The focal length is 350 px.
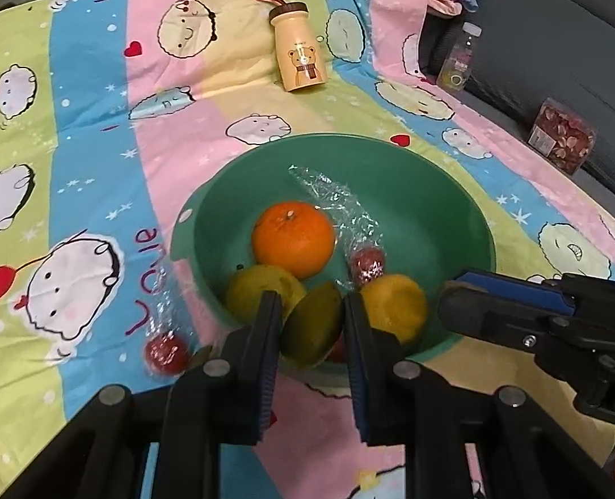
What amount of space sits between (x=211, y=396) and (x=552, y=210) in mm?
491

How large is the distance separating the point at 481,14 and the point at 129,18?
0.715 meters

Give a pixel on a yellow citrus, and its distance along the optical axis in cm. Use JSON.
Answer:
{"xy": [397, 305], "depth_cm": 21.7}

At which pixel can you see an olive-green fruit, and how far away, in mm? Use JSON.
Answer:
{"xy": [312, 330], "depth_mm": 109}

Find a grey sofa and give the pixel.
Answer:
(599, 32)

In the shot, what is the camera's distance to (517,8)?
54.3cm

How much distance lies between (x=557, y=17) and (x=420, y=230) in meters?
0.710

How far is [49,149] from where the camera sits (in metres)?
0.368

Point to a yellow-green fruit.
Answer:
[258,290]

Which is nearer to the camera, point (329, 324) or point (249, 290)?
point (329, 324)

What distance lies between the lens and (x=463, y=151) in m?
0.460

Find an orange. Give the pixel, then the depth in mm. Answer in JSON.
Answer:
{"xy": [294, 237], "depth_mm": 252}

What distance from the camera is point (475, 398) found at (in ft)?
0.234

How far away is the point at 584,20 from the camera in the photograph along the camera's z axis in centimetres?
46.6

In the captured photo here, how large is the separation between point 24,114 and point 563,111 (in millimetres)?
891

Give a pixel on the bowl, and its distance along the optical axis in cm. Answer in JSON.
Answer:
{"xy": [451, 208], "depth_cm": 26.2}

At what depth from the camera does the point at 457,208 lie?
0.838 ft

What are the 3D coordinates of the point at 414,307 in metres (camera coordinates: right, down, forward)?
(0.070, 0.039, 0.219)

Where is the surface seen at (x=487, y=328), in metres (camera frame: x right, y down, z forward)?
(0.067, 0.031, 0.116)

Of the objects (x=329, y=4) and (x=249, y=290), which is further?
(x=329, y=4)

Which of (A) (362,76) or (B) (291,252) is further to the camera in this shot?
(A) (362,76)

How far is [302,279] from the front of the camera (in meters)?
0.270

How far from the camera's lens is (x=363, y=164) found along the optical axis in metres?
0.295
